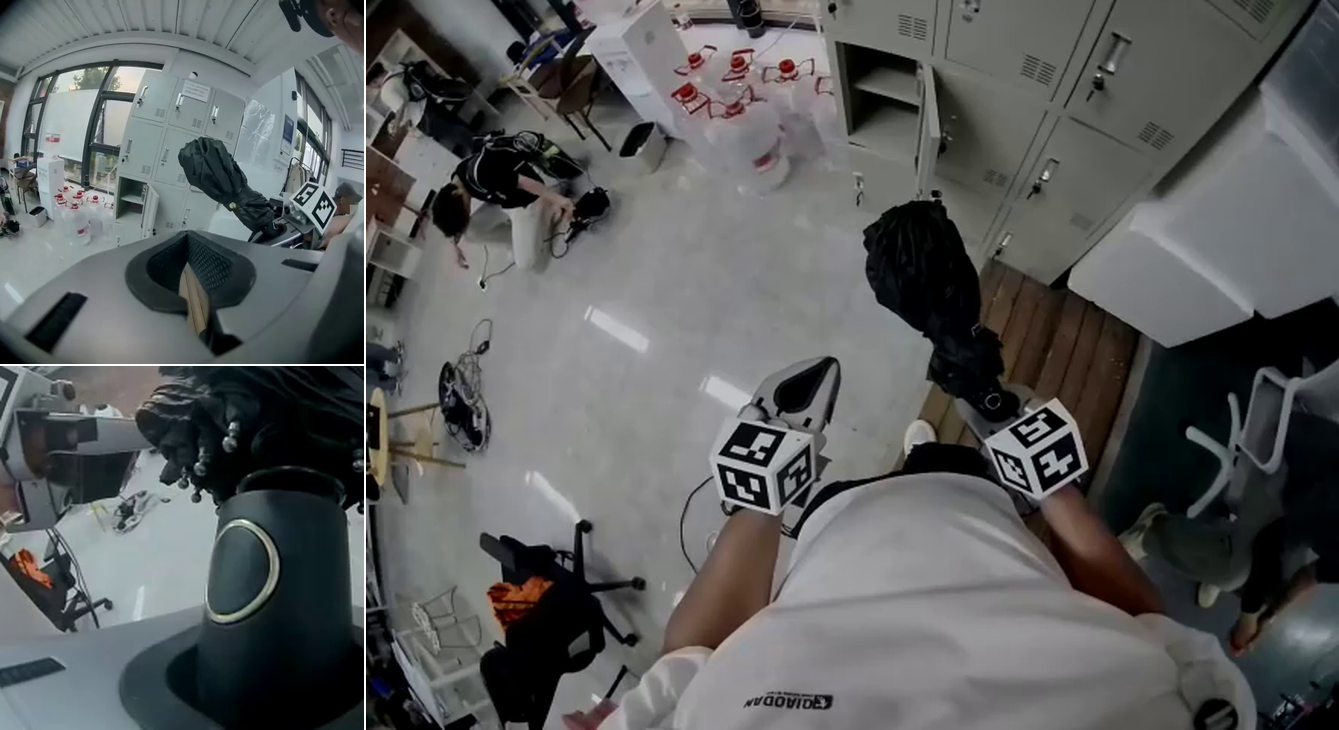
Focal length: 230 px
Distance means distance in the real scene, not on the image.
Measured point to point, the spot at pixel (105, 520) and the spot at pixel (344, 399) are 3.4 metres apart.
The spot at pixel (143, 527) lies at a distance from the bunched canopy at (289, 377) of about 2.7 metres.
From where the picture was taken, the spot at pixel (200, 512) is about 2.5 metres away.
The spot at pixel (157, 506) lies at a distance from the spot at pixel (93, 578) of about 1.1 metres.
The camera sees the spot at pixel (93, 578) at a depth of 2.4 metres.
Between the bunched canopy at (289, 377) and the spot at pixel (105, 520), the greater distance from the camera belongs to the spot at pixel (105, 520).
Going straight from the spot at pixel (160, 502) to the spot at pixel (200, 512) covers 0.8 metres.
The camera sees the spot at pixel (143, 527) at a depth of 2.7 metres.
